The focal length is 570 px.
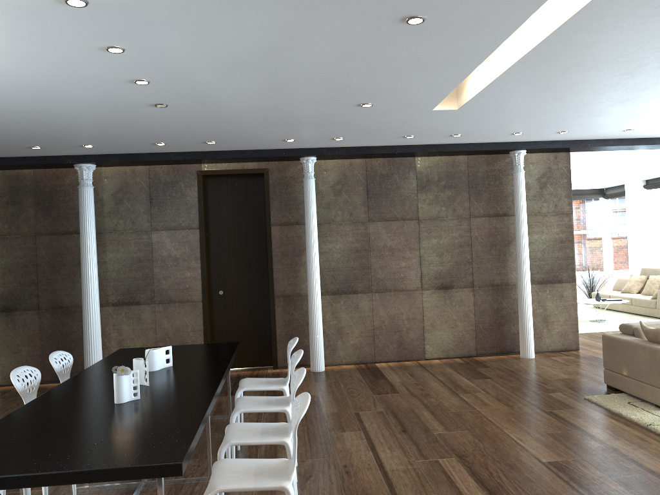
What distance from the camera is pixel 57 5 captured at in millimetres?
3061

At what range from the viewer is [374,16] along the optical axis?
3.39 m

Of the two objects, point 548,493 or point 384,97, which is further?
point 384,97

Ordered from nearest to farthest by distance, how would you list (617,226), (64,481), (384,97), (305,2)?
(64,481) < (305,2) < (384,97) < (617,226)

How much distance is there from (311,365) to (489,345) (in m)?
2.59

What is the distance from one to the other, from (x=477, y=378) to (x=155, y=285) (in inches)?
173

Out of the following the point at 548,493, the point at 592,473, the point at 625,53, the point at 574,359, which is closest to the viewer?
the point at 548,493

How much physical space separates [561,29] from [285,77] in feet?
6.60

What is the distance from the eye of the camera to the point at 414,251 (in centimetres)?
813

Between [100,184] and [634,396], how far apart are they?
22.7 ft

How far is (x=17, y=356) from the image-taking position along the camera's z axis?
302 inches

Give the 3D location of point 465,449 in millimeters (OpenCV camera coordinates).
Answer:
(1067, 1597, 4519)

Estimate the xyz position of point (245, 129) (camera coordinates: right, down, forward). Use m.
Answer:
(-0.92, -1.30, 6.28)

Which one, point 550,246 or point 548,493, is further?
point 550,246

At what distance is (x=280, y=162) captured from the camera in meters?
7.98

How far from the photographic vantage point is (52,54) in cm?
377

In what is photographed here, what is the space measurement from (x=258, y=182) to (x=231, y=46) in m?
4.44

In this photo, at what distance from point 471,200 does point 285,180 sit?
267cm

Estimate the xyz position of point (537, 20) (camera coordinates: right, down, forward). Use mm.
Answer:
(1449, -1589, 3997)

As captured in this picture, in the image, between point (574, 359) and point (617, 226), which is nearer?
point (574, 359)

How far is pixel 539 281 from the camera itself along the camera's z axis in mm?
8277

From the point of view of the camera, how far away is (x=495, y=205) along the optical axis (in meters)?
8.24

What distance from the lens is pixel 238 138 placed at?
22.1 ft
